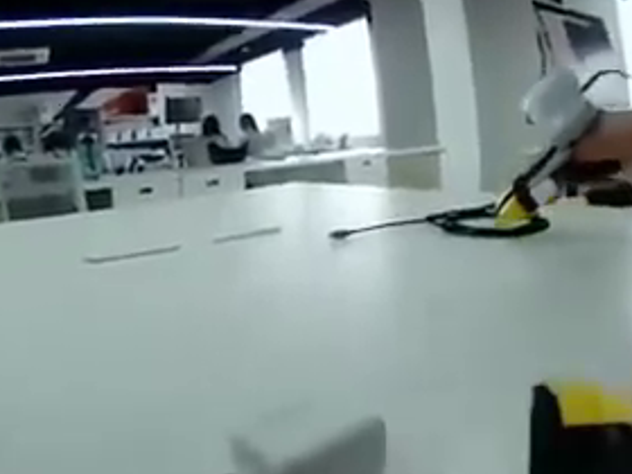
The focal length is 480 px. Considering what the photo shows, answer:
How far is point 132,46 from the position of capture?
5.479 m

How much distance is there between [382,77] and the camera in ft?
16.294

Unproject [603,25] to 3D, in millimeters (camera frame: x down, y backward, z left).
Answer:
(-491, -954, -749)

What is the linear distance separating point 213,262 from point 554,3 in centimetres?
88.7

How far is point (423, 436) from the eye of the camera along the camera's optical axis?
0.202 meters

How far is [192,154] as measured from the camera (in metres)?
3.749

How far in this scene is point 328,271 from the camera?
0.485 m

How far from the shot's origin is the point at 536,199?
50.6 centimetres

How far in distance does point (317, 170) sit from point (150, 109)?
11.365 feet

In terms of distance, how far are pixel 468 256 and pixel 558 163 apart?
0.471 ft

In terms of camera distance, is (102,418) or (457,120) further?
(457,120)

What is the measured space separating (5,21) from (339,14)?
4.068 meters

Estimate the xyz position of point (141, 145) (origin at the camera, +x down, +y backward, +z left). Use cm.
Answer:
(-119.3, -593.1, 231.4)

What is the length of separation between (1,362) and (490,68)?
5.545 meters

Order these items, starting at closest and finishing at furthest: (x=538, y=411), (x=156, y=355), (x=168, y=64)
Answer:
(x=538, y=411)
(x=156, y=355)
(x=168, y=64)

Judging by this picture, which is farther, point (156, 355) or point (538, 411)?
point (156, 355)

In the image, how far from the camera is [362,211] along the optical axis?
843mm

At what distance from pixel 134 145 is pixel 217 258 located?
5.916 metres

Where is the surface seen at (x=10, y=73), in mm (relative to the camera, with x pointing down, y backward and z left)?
(-2032, -4923, 3903)

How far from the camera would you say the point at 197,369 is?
0.936 feet

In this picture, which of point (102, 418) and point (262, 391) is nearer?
point (102, 418)

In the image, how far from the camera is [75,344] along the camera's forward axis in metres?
0.318

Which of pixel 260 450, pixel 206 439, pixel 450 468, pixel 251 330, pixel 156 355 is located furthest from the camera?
pixel 251 330
